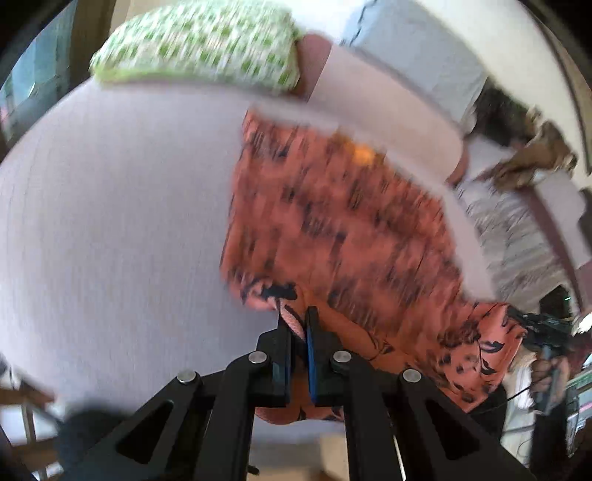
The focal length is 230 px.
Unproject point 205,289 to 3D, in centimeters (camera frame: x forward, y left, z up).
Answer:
(20.1, 8.5, -3.5)

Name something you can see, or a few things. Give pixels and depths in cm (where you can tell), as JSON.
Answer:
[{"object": "green-and-white checked cushion", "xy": [200, 44]}, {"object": "folded pale grey-blue blanket", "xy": [418, 52]}, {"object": "long pale bolster", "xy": [389, 122], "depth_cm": 56.4}]

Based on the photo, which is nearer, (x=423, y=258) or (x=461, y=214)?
(x=423, y=258)

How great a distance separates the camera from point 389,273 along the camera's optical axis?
301 mm

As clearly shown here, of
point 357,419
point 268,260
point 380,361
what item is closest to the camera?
point 357,419

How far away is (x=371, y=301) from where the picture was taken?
26.2cm

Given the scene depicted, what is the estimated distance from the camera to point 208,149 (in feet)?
0.973

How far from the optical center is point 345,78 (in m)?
0.476

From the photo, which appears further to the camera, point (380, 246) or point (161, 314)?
point (380, 246)

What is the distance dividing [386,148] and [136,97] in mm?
688

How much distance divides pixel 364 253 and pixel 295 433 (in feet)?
0.761

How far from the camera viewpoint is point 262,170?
28.5cm

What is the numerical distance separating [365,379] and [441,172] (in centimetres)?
88.3

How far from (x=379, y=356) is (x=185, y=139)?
0.361m

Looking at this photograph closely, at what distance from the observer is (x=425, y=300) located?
0.311 metres

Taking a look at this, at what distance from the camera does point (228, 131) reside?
0.334 metres

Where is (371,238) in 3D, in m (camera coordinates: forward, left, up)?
(0.316, -0.110, 0.021)

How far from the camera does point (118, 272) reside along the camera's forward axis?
0.168 meters
